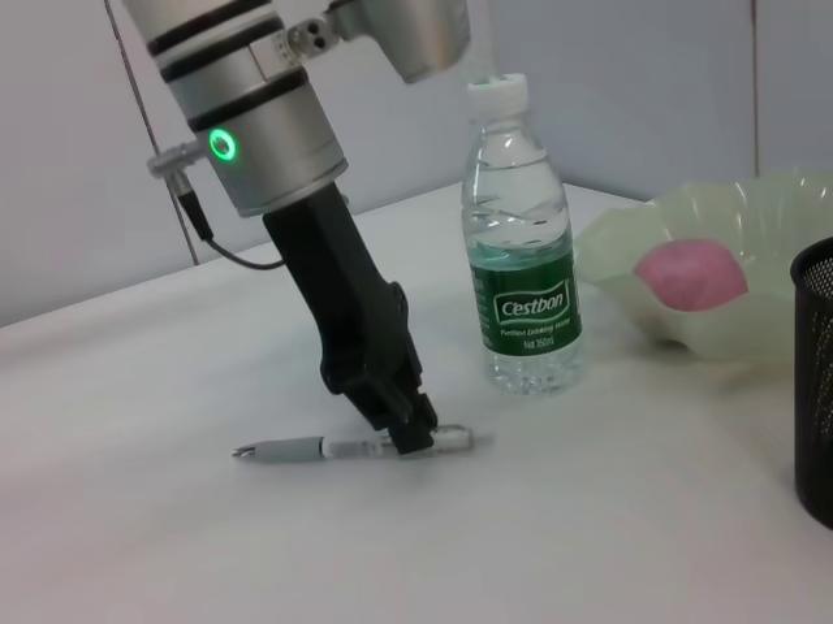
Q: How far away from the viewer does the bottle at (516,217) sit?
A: Approximately 42 centimeters.
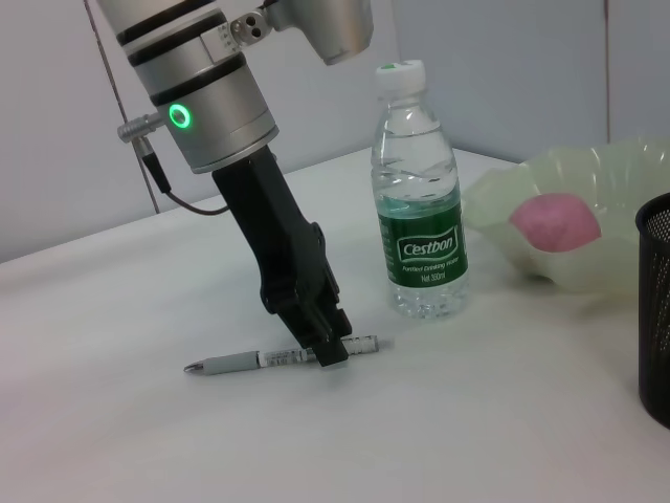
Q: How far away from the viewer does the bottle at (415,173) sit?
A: Approximately 42 centimeters.
